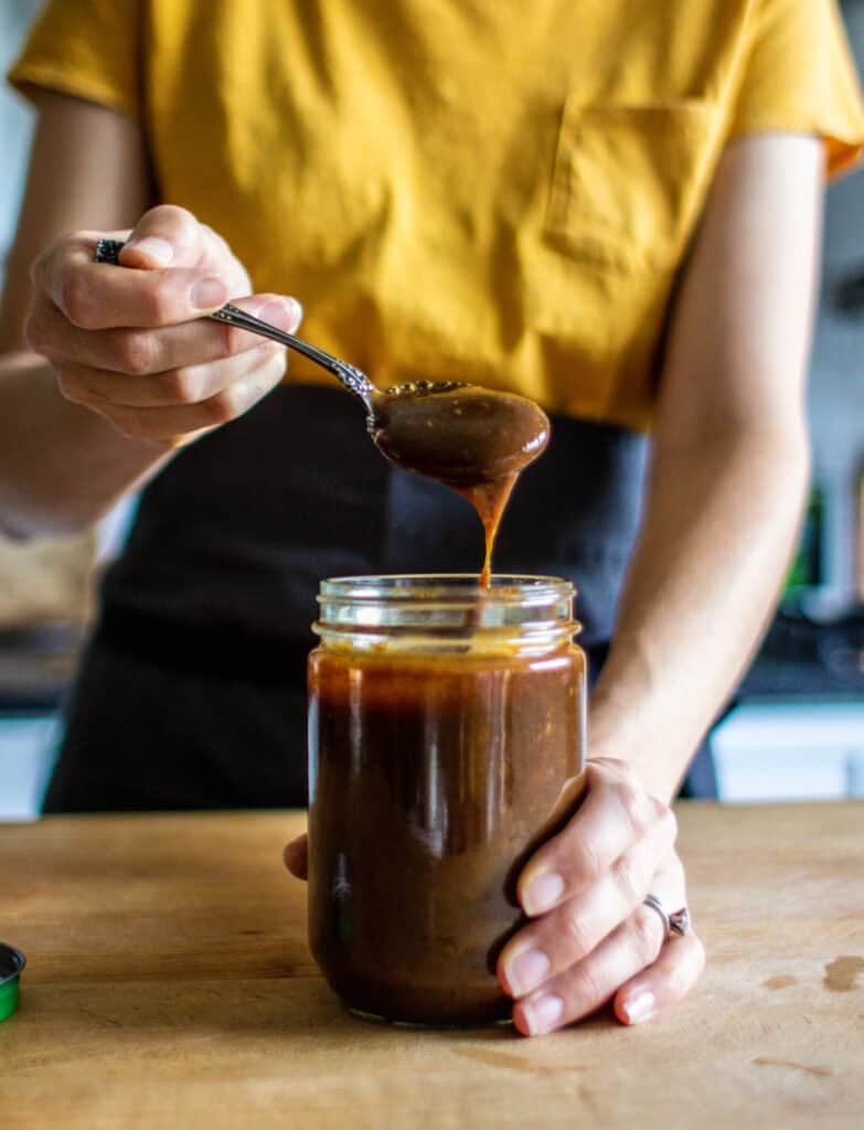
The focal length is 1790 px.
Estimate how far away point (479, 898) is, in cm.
49.4
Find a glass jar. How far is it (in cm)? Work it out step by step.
Pixel: (434, 782)
Opposite edges: (400, 1020), (465, 575)
Span in pixels = sqrt((465 - 400)**2 + (1020 - 575)**2) = 450 px
Physical span ~ 12.4 cm
Depth = focal length * physical span / span in pixels = 1790 * 12.4 / 450 = 49.3 cm
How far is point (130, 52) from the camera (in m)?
0.772
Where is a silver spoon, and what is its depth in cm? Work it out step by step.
Pixel: (420, 413)
Opposite edges: (95, 256), (532, 460)
Span in pixels = sqrt((532 - 95)**2 + (460 - 256)**2) = 482 px
Physical span ~ 14.9 cm
Depth = focal length * physical span / span in pixels = 1790 * 14.9 / 482 = 55.3 cm
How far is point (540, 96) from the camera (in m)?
0.765
